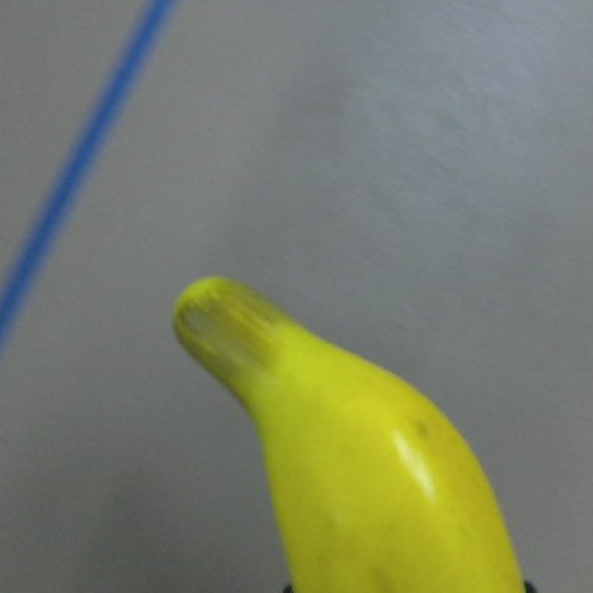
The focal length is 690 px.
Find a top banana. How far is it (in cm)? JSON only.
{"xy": [385, 506], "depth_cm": 13.4}
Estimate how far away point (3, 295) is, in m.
0.292
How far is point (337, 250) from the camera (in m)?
0.309
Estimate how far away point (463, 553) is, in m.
0.131
